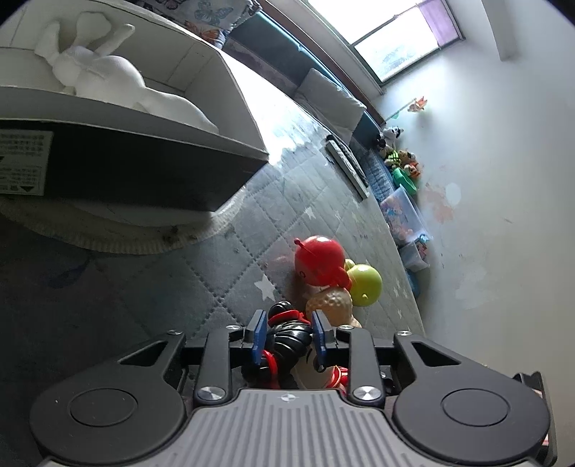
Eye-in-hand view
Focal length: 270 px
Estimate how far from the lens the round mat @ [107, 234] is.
about 0.13 m
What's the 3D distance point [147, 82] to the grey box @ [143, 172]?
about 0.18 m
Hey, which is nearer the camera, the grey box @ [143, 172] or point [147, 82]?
the grey box @ [143, 172]
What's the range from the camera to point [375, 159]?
about 2.19 m
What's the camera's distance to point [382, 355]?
about 0.09 m
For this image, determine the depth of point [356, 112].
about 1.83 m
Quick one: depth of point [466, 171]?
about 1.76 m
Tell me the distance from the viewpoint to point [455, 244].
about 1.75 m
